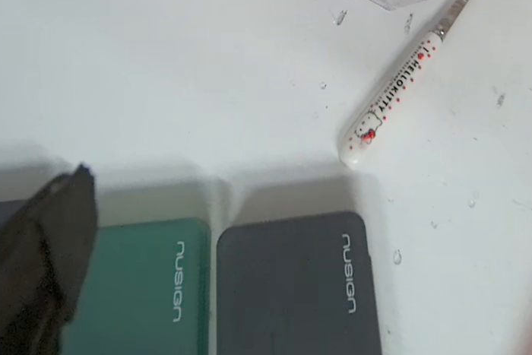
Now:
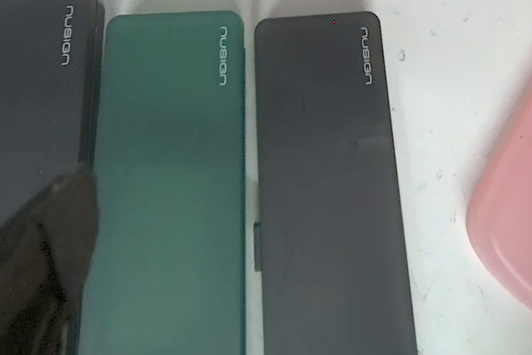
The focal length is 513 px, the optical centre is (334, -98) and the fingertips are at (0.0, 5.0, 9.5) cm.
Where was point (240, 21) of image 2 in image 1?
[205, 225]
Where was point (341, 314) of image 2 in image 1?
out of view
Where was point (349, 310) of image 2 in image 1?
out of view
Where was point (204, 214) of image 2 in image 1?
out of view
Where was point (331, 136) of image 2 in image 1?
out of view
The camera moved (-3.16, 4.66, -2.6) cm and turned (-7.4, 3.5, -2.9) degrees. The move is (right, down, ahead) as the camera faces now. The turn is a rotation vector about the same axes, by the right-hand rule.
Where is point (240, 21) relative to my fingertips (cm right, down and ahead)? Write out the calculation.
In image 1: (205, 225)
Lens distortion: small, but non-square pixels can throw off triangulation
Depth ~ 27.0 cm
Right of the camera ~ -4.9 cm
Down from the camera ~ 5.9 cm
From the fingertips = (right, down, depth) - fingertips = (-4.9, 5.9, 27.0) - (0.0, 5.0, 9.5) = (-4.9, 0.9, 17.5) cm
If I closed now, would that point be between the fingertips? no
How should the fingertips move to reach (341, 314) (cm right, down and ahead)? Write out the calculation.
In image 1: out of view, so can't triangulate
Depth ~ 23.1 cm
Right of the camera ~ 0.4 cm
Down from the camera ~ 17.4 cm
From the fingertips = (right, down, depth) - fingertips = (0.4, 17.4, 23.1) - (0.0, 5.0, 9.5) = (0.4, 12.4, 13.6) cm
If I closed now, would that point be between the fingertips? no
